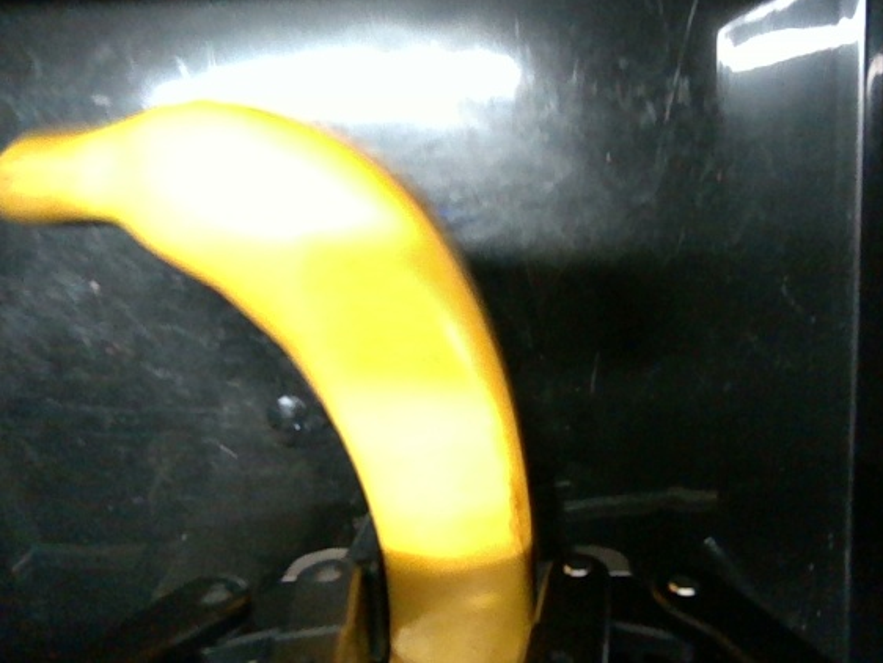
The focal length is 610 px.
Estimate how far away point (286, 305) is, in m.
0.115
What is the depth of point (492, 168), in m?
0.146
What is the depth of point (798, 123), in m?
0.151
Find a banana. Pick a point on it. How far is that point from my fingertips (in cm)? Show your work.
Where the fingertips would meet: at (469, 523), depth ≈ 16.4 cm
Banana: at (253, 200), depth ≈ 11.1 cm
Forward = object depth - fingertip depth = 11.1 - 16.4 = -5.3 cm
Right of the fingertips ≈ -3.6 cm
Down from the fingertips ≈ -7.9 cm
Distance = √(forward² + right² + down²) = √((-5.3)² + (-3.6)² + (-7.9)²) = 10.2 cm
